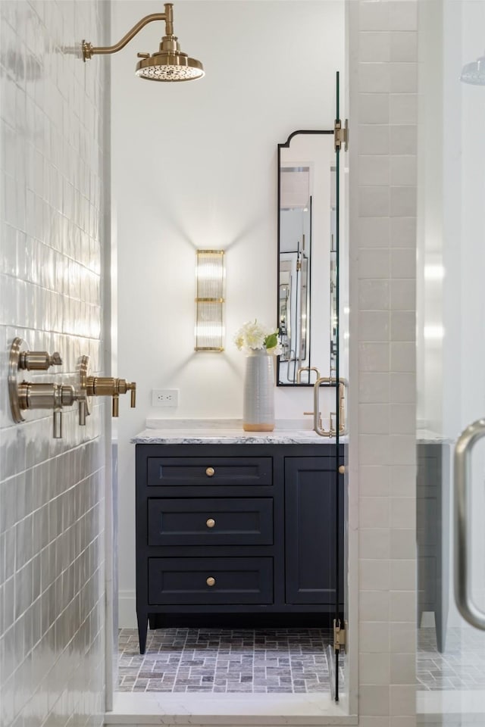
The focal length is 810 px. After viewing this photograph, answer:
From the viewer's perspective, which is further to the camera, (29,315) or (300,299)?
(300,299)

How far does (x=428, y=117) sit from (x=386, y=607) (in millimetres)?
1438

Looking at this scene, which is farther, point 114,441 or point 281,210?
point 281,210

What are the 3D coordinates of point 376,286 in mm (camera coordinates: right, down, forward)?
(405, -233, 2463)

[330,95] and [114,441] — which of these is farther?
[330,95]

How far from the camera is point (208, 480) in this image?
10.8ft

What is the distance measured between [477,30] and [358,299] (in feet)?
3.50

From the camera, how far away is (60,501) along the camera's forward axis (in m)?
1.88

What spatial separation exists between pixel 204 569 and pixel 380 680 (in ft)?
3.29

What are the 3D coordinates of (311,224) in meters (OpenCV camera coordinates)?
(0.33, -0.66, 3.84)

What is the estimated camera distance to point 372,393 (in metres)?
2.46

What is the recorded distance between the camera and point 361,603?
2.47 m

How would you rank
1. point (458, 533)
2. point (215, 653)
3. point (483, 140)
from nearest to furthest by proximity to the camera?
1. point (458, 533)
2. point (483, 140)
3. point (215, 653)

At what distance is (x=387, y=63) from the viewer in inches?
96.3

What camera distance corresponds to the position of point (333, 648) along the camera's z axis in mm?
2670

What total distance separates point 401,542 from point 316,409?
595mm

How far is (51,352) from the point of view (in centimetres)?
179

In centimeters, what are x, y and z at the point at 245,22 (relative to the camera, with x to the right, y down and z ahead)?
(1, -159, 380)

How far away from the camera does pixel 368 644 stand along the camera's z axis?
2.46m

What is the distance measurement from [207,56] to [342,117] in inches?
58.9

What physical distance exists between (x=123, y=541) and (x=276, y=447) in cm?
96

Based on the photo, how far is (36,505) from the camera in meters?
1.65

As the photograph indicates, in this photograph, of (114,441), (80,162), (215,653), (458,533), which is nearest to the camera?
(458,533)
